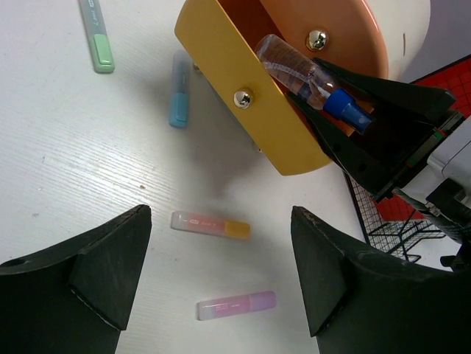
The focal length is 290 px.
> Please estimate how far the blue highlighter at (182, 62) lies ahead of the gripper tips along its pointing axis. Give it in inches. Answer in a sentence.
Along the gripper's pointing direction, the blue highlighter at (182, 62) lies ahead of the fingertips by 12.7 inches.
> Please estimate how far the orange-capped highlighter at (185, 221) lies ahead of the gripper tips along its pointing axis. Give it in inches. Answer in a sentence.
Along the gripper's pointing direction, the orange-capped highlighter at (185, 221) lies ahead of the fingertips by 4.7 inches.
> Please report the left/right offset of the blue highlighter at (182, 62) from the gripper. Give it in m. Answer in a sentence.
Measured sideways from the fingers, the position of the blue highlighter at (182, 62) is 0.068 metres left.
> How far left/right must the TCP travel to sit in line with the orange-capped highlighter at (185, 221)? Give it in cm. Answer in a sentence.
The left-right offset of the orange-capped highlighter at (185, 221) with respect to the end effector is 5.4 centimetres left.
